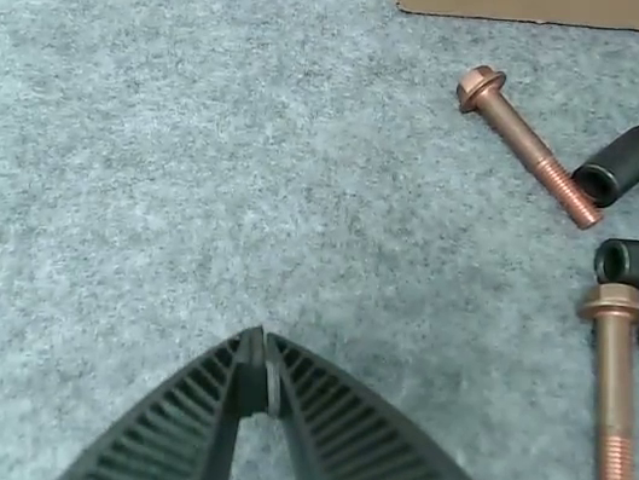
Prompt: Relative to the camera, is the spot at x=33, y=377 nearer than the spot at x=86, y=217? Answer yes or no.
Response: yes

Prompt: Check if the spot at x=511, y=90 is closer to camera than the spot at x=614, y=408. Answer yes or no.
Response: no

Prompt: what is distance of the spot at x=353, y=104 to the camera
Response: 22.5 centimetres

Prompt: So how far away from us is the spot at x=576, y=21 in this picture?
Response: 25.9 centimetres

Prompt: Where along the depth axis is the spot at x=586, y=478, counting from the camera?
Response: 16.5 centimetres

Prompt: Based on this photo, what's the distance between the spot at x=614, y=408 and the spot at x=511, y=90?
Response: 13.5 centimetres

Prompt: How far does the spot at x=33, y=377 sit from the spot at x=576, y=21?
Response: 26.8 centimetres

